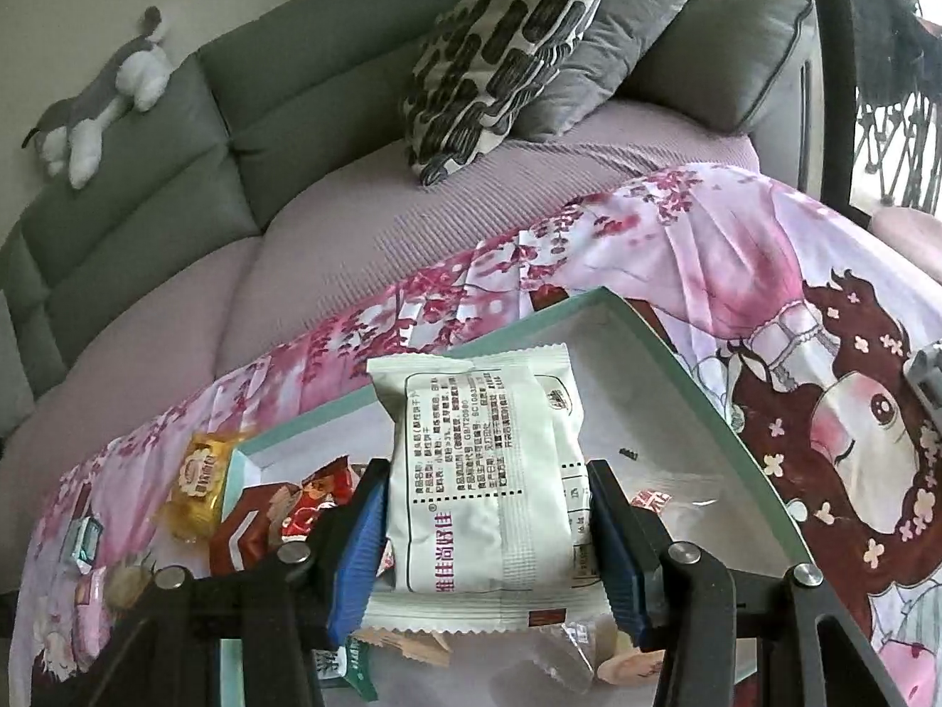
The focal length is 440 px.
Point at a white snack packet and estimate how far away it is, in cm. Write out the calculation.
Location: (489, 492)
Edges: (389, 495), (587, 484)
Size in the image = sqrt((587 - 389)^2 + (495 - 484)^2) = 198 px
Physical size ≈ 4.7 cm
Distance = focal length * physical size / size in the image = 440 * 4.7 / 198 = 10.4 cm
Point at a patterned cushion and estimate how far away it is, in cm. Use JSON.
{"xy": [489, 55], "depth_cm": 44.8}
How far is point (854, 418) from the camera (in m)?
0.173
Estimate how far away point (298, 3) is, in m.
0.729
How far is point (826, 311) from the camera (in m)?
0.226
